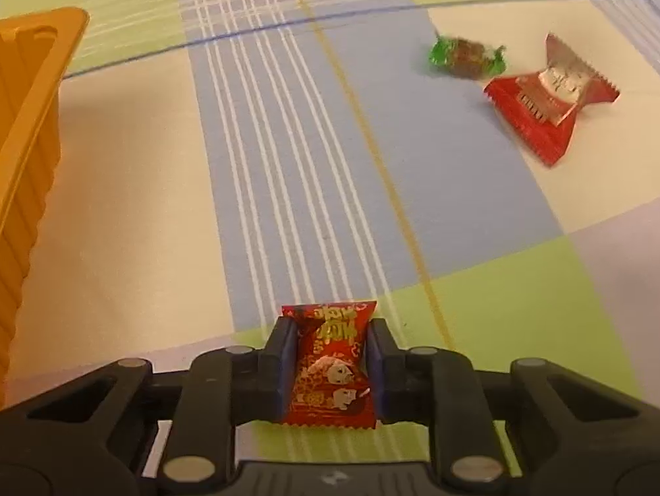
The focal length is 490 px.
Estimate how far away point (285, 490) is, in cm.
5.6
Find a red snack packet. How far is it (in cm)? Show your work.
Position in the image: (330, 391)
Opposite edges: (329, 303), (329, 425)
Apparent size = 425 − 303 = 122 px
True size ≈ 3.8 cm
Depth = focal length × true size / apparent size = 490 × 3.8 / 122 = 15.3 cm
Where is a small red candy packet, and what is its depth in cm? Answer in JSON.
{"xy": [542, 105], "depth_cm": 22.1}
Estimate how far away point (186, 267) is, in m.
0.19
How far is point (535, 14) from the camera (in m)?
0.30
